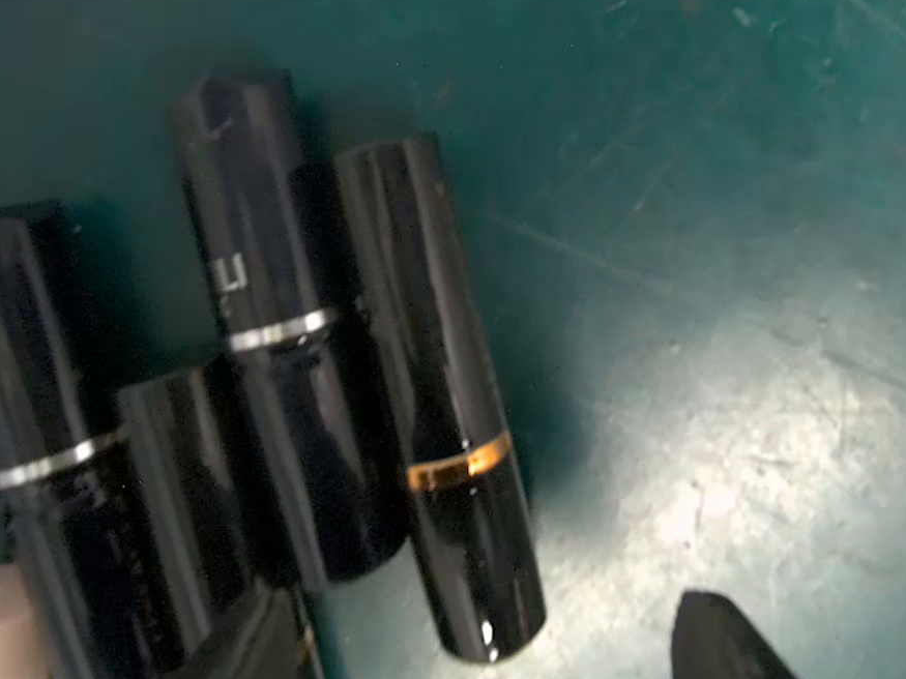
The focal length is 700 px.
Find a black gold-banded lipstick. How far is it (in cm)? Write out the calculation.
Location: (458, 454)
Edge pixels: (388, 140), (499, 659)
Span in pixels = sqrt((499 - 388)^2 + (659 - 140)^2) = 531 px
True span ≈ 7.9 cm
Depth = focal length * true span / span in pixels = 700 * 7.9 / 531 = 10.4 cm
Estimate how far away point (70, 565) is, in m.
0.113
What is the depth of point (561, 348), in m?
0.125
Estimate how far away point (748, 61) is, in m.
0.121
